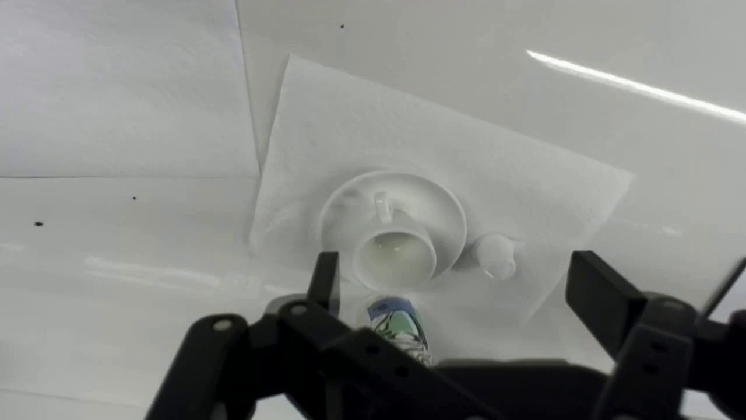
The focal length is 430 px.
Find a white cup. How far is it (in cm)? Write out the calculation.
Location: (392, 248)
Edges: (358, 230), (435, 268)
Size in the image = sqrt((435 - 358)^2 + (268 - 230)^2) = 86 px
Physical size ≈ 7.5 cm
Distance from the camera = focal length * physical size / size in the image = 430 * 7.5 / 86 = 37.5 cm
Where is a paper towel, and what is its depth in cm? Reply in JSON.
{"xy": [125, 94], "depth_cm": 30.7}
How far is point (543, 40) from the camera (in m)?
0.283
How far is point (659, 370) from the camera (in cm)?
8.5
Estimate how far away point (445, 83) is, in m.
0.300
